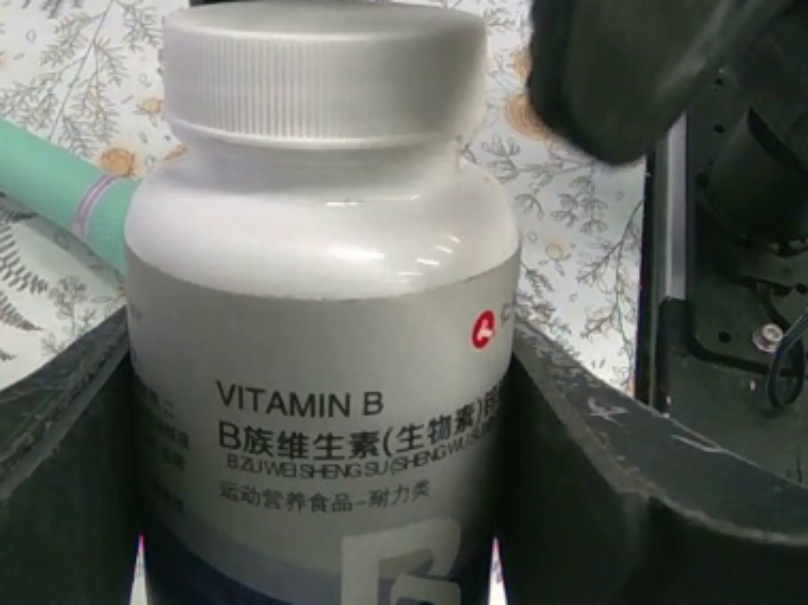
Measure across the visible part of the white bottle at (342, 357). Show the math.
True size ~ 4.5 cm
Endpoints: (135, 357), (508, 357)
Apparent size = 508 - 135 = 373 px
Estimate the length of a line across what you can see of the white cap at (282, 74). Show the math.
True size ~ 3.8 cm
Endpoints: (163, 74), (482, 74)
Apparent size = 482 - 163 = 319 px
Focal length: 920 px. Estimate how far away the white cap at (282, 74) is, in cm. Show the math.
Depth = focal length * true size / apparent size = 920 * 3.8 / 319 = 11.0 cm
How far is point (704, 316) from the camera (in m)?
0.45
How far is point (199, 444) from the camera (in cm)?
10.5
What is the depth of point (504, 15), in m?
0.58
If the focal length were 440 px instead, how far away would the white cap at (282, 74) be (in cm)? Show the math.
Depth = focal length * true size / apparent size = 440 * 3.8 / 319 = 5.2 cm
